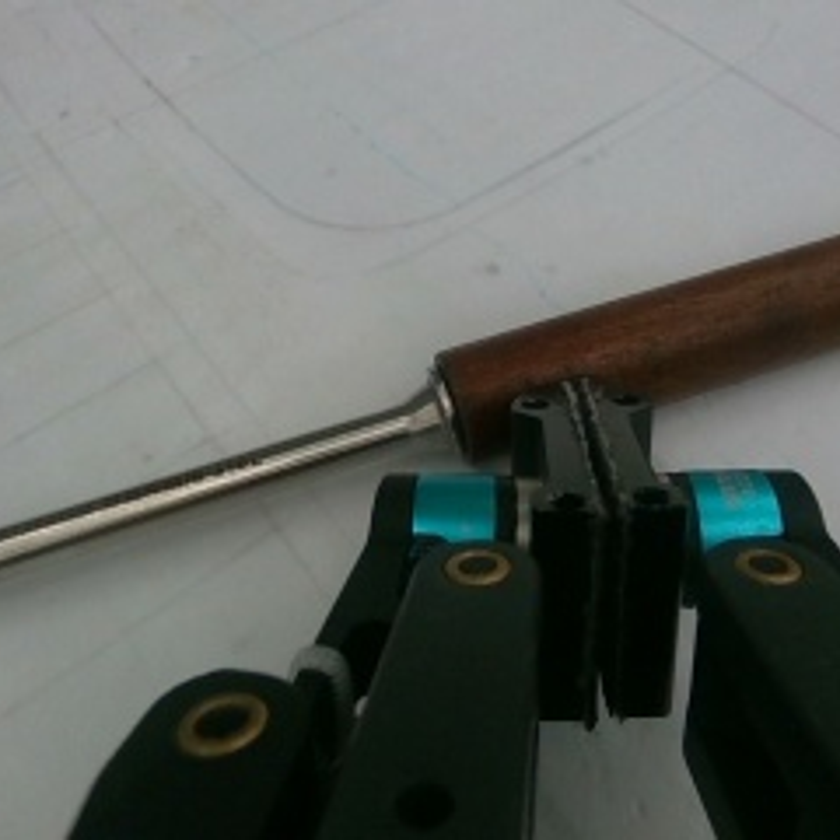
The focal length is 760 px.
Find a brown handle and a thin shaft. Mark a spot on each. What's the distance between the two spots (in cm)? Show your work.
Brown handle: pixel (670, 341), depth ≈ 10.0 cm
Thin shaft: pixel (113, 512), depth ≈ 11.0 cm
Offset in the image plane ≈ 8.2 cm
Depth offset = 11.0 - 10.0 = 1.0 cm
Distance = sqrt(offset in the image plane^2 + depth offset^2) = sqrt(8.2^2 + 1.0^2) = 8.3 cm
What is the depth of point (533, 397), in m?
0.094
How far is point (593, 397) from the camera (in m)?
0.091
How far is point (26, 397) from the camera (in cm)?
12.2
